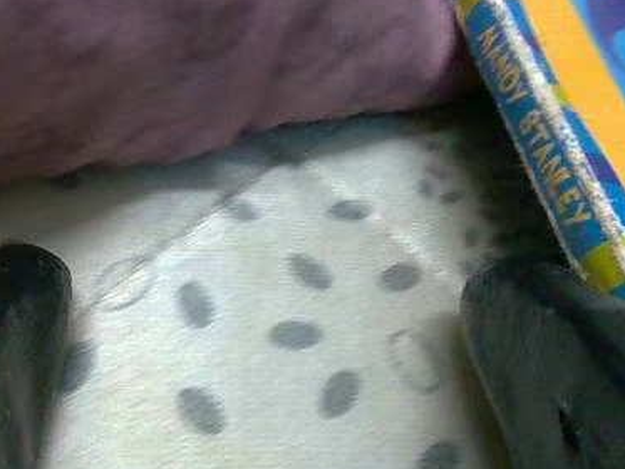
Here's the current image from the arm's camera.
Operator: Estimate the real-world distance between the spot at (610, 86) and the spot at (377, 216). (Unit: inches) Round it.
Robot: 2 in
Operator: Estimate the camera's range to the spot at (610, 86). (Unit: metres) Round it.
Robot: 0.13 m
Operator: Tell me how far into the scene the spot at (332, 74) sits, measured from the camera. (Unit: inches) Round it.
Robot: 5 in
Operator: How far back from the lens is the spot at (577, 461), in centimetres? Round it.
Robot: 7 cm
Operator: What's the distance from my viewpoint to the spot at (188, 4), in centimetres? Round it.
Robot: 9 cm
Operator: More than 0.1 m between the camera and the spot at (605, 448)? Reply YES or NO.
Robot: NO
